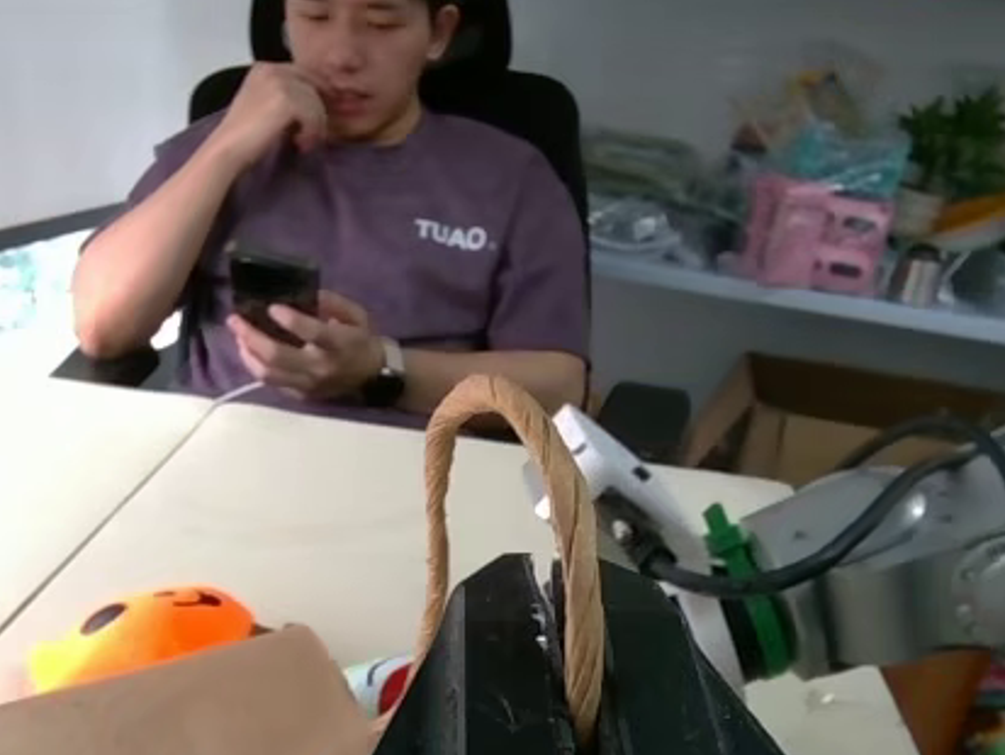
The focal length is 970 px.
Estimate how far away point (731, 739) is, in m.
0.067
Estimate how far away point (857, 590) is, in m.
0.308
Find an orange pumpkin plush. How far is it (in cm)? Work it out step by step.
Location: (139, 632)
Edges: (31, 663), (239, 602)
Span in the image = √((239 - 31)² + (663 - 602)²) = 217 px
Actual span ≈ 8.3 cm
Distance = focal length × actual span / span in the image = 970 × 8.3 / 217 = 37.1 cm
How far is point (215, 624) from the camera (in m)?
0.358
